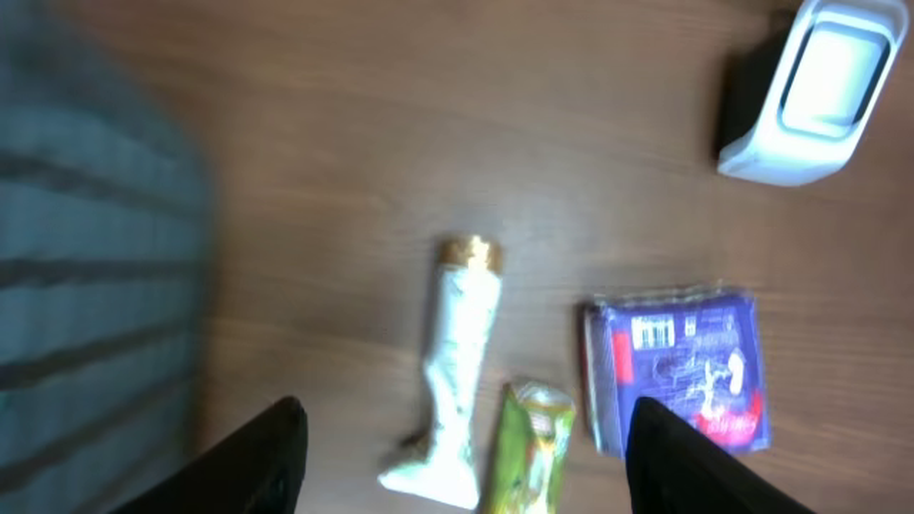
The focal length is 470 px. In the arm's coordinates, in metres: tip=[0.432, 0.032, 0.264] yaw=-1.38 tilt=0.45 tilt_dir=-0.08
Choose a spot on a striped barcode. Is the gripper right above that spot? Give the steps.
Striped barcode: at (651, 327)
Spot straight below the gripper: (411, 291)
Gap right in the image: about 0.181 m
Gap up in the image: about -0.024 m
Image right, in the arm's axes = (cos(yaw), sin(yaw)) = (cos(-1.38), sin(-1.38)) = (0.190, -0.982)
Image up, in the arm's axes = (-sin(yaw), cos(yaw)) = (0.982, 0.190)
Move = gap right * image right + gap up * image up = 0.181 * (0.190, -0.982) + (-0.024) * (0.982, 0.190) = (0.011, -0.182) m
Target = tip + move = (0.432, 0.032) + (0.011, -0.182) = (0.443, -0.150) m
Length of the move = sqrt(0.011^2 + (-0.182)^2) = 0.182 m
Lined up (within 0.02 m)? 0.182 >= 0.02, so no
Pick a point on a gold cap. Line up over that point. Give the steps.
Gold cap: at (467, 250)
Spot straight below the gripper: (411, 291)
Gap right in the image: about 0.040 m
Gap up in the image: about 0.034 m
Image right, in the arm's axes = (cos(yaw), sin(yaw)) = (cos(-1.38), sin(-1.38)) = (0.190, -0.982)
Image up, in the arm's axes = (-sin(yaw), cos(yaw)) = (0.982, 0.190)
Move = gap right * image right + gap up * image up = 0.040 * (0.190, -0.982) + 0.034 * (0.982, 0.190) = (0.041, -0.033) m
Target = tip + move = (0.432, 0.032) + (0.041, -0.033) = (0.473, -0.001) m
Length of the move = sqrt(0.041^2 + (-0.033)^2) = 0.053 m
Already lined up (within 0.02 m)? 0.053 >= 0.02, so no
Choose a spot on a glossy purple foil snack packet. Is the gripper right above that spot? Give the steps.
Glossy purple foil snack packet: at (671, 349)
Spot straight below the gripper: (411, 291)
Gap right in the image: about 0.196 m
Gap up in the image: about -0.040 m
Image right, in the arm's axes = (cos(yaw), sin(yaw)) = (cos(-1.38), sin(-1.38)) = (0.190, -0.982)
Image up, in the arm's axes = (-sin(yaw), cos(yaw)) = (0.982, 0.190)
Move = gap right * image right + gap up * image up = 0.196 * (0.190, -0.982) + (-0.040) * (0.982, 0.190) = (-0.002, -0.200) m
Target = tip + move = (0.432, 0.032) + (-0.002, -0.200) = (0.430, -0.168) m
Length of the move = sqrt((-0.002)^2 + (-0.200)^2) = 0.200 m
Lined up (within 0.02 m)? 0.200 >= 0.02, so no
